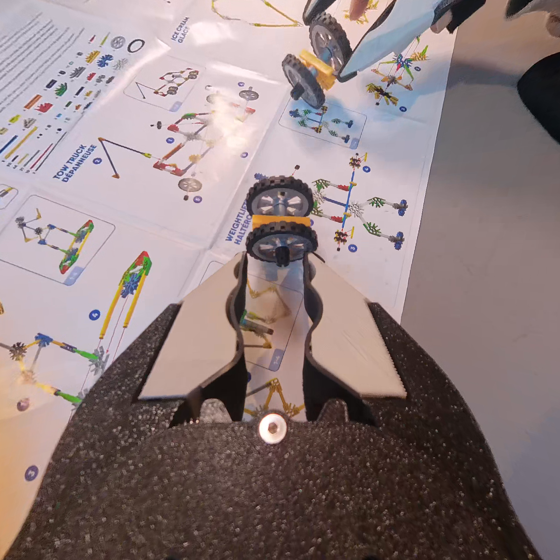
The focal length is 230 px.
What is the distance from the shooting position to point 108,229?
0.563 feet

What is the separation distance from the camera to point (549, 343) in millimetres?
163

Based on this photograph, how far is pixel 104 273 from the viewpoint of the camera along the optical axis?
0.529ft

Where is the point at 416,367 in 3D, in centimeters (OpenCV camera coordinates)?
(4.1, 2.6, 7.0)

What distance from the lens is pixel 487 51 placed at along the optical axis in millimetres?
259

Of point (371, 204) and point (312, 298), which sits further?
point (371, 204)

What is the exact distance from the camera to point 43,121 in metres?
0.198

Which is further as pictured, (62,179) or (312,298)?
(62,179)

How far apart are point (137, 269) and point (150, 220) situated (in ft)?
0.127

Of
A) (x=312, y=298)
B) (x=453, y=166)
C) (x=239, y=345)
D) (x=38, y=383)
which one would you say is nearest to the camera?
(x=239, y=345)

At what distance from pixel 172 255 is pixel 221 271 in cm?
7.4

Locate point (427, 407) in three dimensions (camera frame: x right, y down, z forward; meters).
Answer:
(0.038, 0.033, 0.060)

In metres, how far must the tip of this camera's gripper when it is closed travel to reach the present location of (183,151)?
0.132

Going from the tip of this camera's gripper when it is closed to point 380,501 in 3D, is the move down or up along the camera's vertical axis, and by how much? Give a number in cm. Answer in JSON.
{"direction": "down", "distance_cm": 5.4}

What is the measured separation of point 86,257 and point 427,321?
0.242 meters

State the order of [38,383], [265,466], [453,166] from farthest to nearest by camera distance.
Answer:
[453,166]
[38,383]
[265,466]

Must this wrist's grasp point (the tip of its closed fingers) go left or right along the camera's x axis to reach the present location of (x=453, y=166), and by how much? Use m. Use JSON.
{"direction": "right", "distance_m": 0.154}

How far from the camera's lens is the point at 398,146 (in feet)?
0.695

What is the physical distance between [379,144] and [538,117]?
0.551 feet

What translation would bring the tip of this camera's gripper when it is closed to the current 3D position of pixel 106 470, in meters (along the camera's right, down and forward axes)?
(-0.035, 0.053, -0.105)

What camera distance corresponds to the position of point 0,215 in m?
0.169

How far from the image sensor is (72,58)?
0.222 metres

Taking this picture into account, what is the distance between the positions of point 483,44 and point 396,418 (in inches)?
16.21

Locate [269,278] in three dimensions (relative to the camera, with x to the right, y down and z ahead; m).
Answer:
(-0.007, -0.001, 0.167)

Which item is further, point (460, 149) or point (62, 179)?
point (460, 149)

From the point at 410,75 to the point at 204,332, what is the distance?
0.321 metres

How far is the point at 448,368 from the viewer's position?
0.508ft
